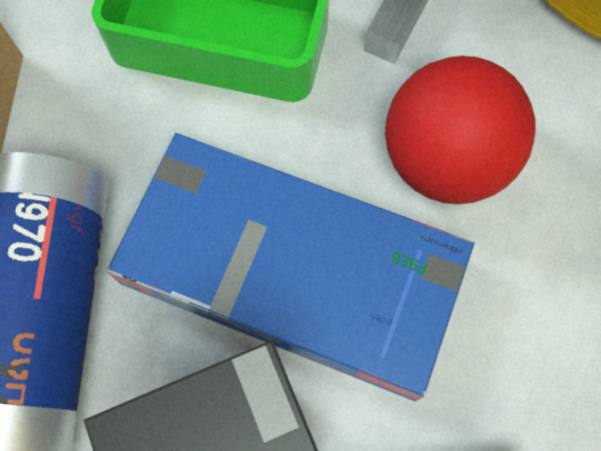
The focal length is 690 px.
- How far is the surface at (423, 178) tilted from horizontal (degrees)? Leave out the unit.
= 78
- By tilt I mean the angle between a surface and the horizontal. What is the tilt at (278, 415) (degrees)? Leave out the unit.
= 0
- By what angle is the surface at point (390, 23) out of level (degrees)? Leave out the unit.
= 0
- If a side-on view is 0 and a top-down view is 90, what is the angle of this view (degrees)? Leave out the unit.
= 72
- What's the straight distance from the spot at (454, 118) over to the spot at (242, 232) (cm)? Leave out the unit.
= 8.8
